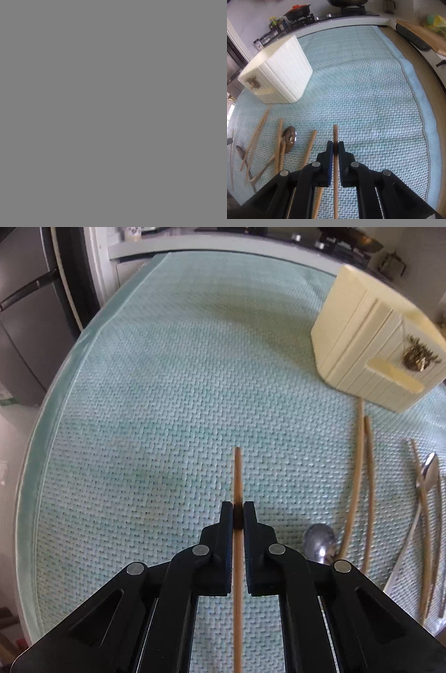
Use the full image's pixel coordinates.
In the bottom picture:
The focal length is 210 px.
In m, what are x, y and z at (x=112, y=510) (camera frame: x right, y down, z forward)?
(-0.090, 0.047, 0.150)

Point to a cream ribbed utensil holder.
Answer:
(374, 353)

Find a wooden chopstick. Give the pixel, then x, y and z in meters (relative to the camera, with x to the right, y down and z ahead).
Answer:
[237, 474], at (0.010, 0.017, 0.143)

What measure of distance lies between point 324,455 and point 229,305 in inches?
10.22

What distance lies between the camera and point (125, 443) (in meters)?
0.173

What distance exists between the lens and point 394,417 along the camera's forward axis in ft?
0.694

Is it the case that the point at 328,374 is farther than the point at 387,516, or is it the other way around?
the point at 328,374

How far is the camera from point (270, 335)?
0.245 meters

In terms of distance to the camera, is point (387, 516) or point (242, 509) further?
point (387, 516)

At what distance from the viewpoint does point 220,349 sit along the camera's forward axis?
22.5 centimetres

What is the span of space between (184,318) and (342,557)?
32.9 cm

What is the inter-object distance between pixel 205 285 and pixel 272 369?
0.799 ft

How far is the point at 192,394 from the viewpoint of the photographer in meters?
0.198

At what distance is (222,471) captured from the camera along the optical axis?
170mm

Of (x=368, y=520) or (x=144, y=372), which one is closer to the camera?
(x=368, y=520)

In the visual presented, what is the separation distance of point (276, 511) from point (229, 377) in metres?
0.137

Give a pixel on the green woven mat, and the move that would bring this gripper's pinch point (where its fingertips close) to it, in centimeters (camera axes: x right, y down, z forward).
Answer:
[168, 398], offset (-6.0, -8.7, 6.5)

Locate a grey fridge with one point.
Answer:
[8,323]

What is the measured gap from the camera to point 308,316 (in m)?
0.285

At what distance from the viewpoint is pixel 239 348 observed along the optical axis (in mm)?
229

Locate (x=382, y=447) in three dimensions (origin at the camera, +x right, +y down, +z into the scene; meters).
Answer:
(0.179, -0.004, 0.190)
